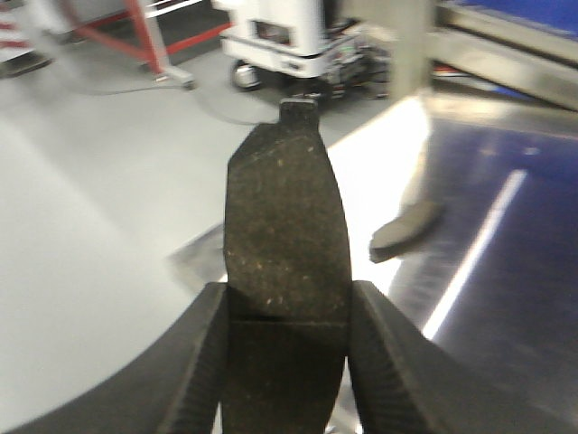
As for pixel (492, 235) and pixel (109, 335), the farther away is pixel (109, 335).
